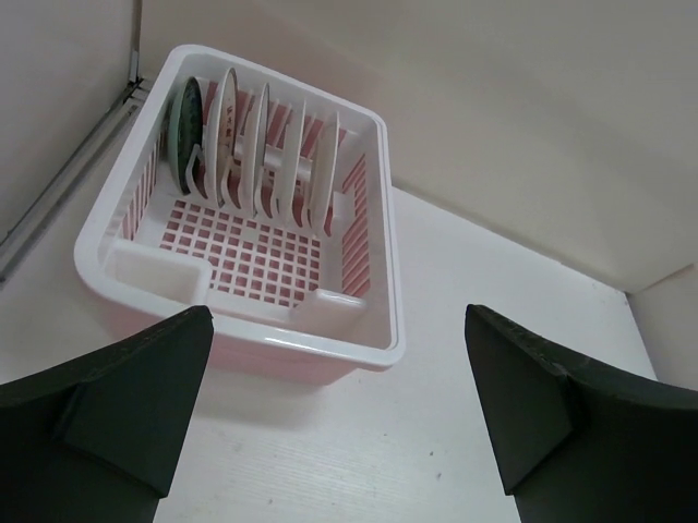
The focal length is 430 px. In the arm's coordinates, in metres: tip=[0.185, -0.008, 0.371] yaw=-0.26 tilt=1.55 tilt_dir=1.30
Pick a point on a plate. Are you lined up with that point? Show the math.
Plate: pixel (185, 130)
Where the gripper would land if lowered straight down: (189, 494)
Error right in the image ≈ -0.101 m
Error up in the image ≈ 0.351 m
Image right, in the arm's axes = (cos(yaw), sin(yaw)) = (cos(-0.26), sin(-0.26)) = (0.966, -0.257)
Image up, in the arm's axes = (-sin(yaw), cos(yaw)) = (0.257, 0.966)
Move = error right × image right + error up × image up = -0.101 × (0.966, -0.257) + 0.351 × (0.257, 0.966) = (-0.007, 0.365) m
Target = tip + move = (0.185, -0.008) + (-0.007, 0.365) = (0.178, 0.357) m
Length of the move = √((-0.007)² + 0.365²) = 0.365 m
Lined up (within 0.02 m)? 0.365 ≥ 0.02, so no
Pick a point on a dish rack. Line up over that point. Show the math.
Dish rack: pixel (267, 275)
Where the gripper would land if lowered straight down: (189, 494)
Error right in the image ≈ 0.042 m
Error up in the image ≈ 0.267 m
Image right, in the arm's axes = (cos(yaw), sin(yaw)) = (cos(-0.26), sin(-0.26)) = (0.966, -0.257)
Image up, in the arm's axes = (-sin(yaw), cos(yaw)) = (0.257, 0.966)
Move = error right × image right + error up × image up = 0.042 × (0.966, -0.257) + 0.267 × (0.257, 0.966) = (0.109, 0.247) m
Target = tip + move = (0.185, -0.008) + (0.109, 0.247) = (0.294, 0.239) m
Length of the move = √(0.109² + 0.247²) = 0.270 m
Lined up before moving (within 0.02 m)? 0.270 ≥ 0.02, so no
